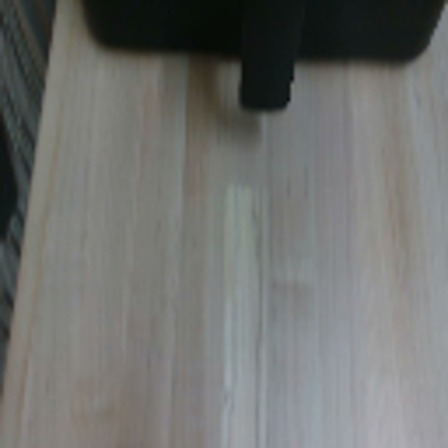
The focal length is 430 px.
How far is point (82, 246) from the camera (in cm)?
32.5
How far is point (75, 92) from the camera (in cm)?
36.0
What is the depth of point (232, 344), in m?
0.305
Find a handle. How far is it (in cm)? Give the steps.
Position in the image: (267, 71)
Edges: (243, 56), (295, 56)
Size in pixels = 295 − 243 = 52 px
Real size ≈ 3.3 cm
Distance from the camera = focal length × real size / size in pixels = 430 × 3.3 / 52 = 27.3 cm
